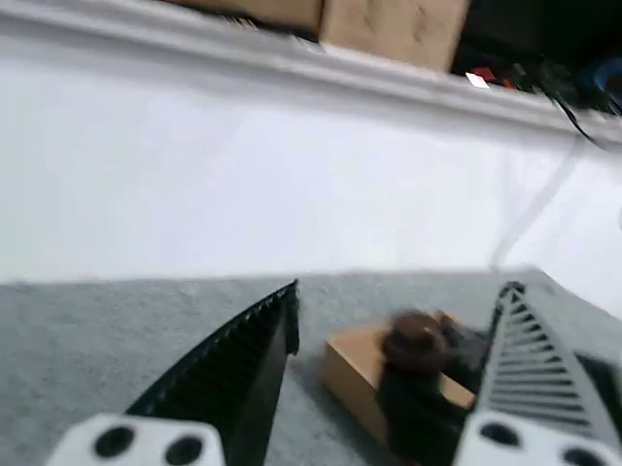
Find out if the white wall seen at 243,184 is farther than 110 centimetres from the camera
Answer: no
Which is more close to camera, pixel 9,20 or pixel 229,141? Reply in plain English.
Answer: Should be pixel 9,20.
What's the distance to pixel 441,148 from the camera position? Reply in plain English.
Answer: 59.2 centimetres or so.
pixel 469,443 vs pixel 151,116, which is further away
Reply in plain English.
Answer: Pixel 151,116 lies farther out.
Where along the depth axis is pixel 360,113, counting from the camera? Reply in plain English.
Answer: I'd estimate 51.6 centimetres.
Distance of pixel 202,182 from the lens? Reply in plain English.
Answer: I'd estimate 46.6 centimetres.
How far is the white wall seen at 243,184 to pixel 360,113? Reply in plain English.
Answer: Estimated: 16.2 centimetres.
